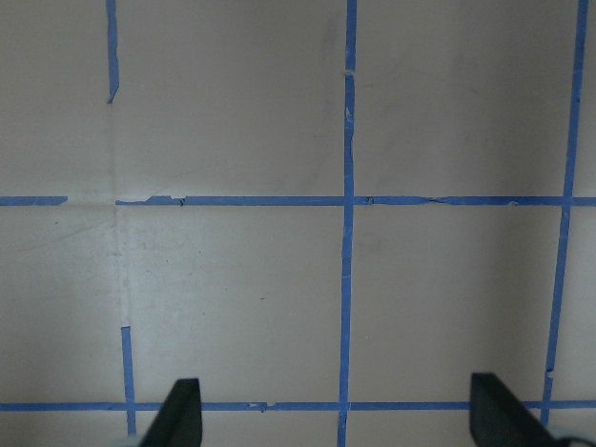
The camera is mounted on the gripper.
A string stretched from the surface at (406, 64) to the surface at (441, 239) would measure 19 cm.
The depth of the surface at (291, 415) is 52 cm.
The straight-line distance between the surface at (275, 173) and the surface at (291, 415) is 28 cm.
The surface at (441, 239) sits 49 cm from the camera.
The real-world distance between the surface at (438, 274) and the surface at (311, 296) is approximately 14 cm.
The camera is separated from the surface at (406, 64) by 46 cm.
